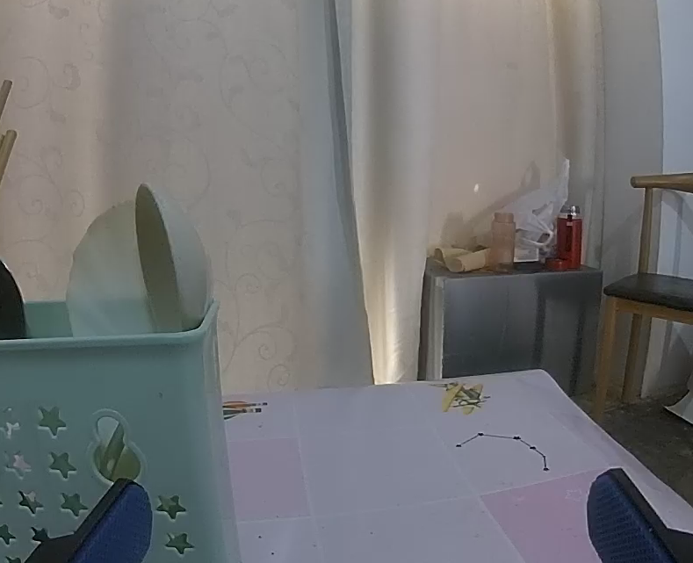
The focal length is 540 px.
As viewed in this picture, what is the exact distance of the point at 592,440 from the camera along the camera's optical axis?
1.154ft

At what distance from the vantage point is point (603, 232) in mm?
1646

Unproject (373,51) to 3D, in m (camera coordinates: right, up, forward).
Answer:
(0.071, 0.655, 1.434)

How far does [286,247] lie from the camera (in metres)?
1.414

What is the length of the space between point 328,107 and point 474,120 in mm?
452

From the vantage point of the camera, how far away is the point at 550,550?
0.241 meters

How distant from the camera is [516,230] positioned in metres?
1.485

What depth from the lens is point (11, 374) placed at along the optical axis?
128mm

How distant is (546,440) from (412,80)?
4.154 feet

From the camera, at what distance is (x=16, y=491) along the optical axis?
0.137m

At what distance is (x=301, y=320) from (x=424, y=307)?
342 millimetres

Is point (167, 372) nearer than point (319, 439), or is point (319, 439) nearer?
point (167, 372)

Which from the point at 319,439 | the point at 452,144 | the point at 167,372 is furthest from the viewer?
the point at 452,144

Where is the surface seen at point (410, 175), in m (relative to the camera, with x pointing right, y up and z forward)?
(0.175, 0.296, 1.470)

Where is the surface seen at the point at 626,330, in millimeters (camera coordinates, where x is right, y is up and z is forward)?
(856, -137, 1489)

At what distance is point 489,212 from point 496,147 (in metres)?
0.203

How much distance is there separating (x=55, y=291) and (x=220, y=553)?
1336 millimetres

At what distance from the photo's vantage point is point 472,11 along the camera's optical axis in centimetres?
147.6

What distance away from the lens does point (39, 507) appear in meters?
0.139

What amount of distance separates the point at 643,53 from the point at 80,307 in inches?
67.58

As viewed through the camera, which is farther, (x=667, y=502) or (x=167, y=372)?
(x=667, y=502)

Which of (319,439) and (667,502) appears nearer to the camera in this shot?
(667,502)

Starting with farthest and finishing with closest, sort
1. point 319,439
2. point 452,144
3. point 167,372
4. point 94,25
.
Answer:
point 452,144 > point 94,25 > point 319,439 > point 167,372
